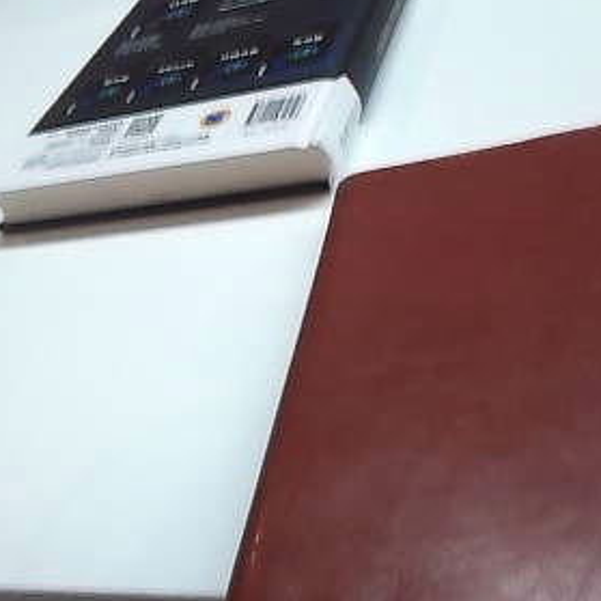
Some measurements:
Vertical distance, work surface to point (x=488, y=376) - 2.1 cm
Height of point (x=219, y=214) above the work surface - 0.0 cm
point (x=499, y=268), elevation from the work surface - 2.0 cm
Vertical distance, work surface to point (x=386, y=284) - 2.0 cm
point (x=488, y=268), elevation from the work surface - 2.0 cm
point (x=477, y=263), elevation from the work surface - 2.0 cm
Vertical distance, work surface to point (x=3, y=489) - 0.0 cm
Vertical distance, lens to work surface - 20.6 cm
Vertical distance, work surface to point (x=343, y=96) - 2.0 cm
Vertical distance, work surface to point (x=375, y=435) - 2.1 cm
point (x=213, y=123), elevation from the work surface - 2.4 cm
